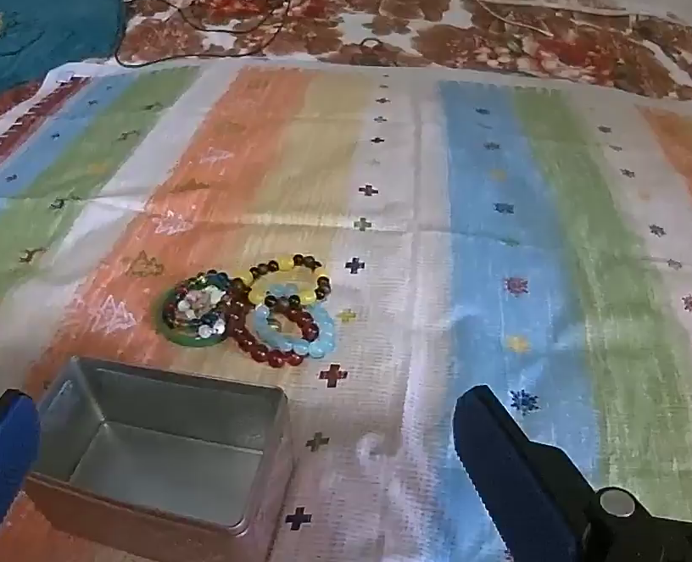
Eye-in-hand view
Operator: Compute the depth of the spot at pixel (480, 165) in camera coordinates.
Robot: 57.6 cm.
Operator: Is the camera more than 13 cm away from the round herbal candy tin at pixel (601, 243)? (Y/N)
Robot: No round herbal candy tin in this image.
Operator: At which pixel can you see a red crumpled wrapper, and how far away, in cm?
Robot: No red crumpled wrapper visible.
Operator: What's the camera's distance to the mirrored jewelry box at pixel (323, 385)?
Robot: Not visible.
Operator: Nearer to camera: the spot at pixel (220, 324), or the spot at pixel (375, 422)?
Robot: The spot at pixel (375, 422).
